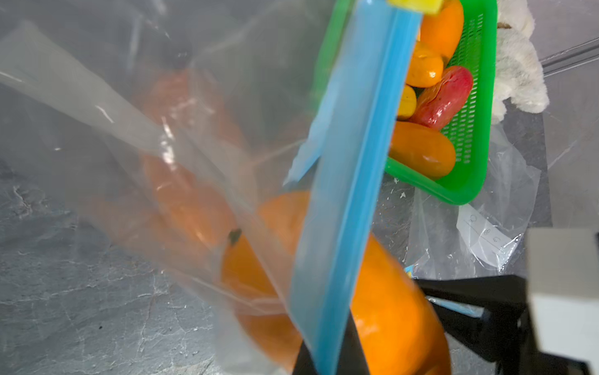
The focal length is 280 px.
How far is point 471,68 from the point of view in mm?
396

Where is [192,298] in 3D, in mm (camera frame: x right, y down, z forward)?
(-98, 95, 284)

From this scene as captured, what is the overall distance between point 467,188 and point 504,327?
0.226 metres

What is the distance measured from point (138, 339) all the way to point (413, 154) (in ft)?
1.091

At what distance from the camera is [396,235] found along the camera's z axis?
396 mm

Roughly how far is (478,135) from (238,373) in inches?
15.46

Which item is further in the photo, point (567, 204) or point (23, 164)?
point (567, 204)

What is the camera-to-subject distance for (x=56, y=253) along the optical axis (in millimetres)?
246

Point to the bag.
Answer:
(104,104)

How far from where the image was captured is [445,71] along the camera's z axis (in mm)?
374

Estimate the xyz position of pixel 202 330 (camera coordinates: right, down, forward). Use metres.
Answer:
(-0.089, 0.124, 0.287)

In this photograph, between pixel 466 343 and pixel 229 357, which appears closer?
pixel 466 343

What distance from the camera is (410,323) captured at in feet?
0.434

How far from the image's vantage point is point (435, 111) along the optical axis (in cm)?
36.7

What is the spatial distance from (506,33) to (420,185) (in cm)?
32.7

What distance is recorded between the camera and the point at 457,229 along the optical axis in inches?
15.82

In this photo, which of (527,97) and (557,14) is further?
(557,14)

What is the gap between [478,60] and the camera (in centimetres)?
38.8
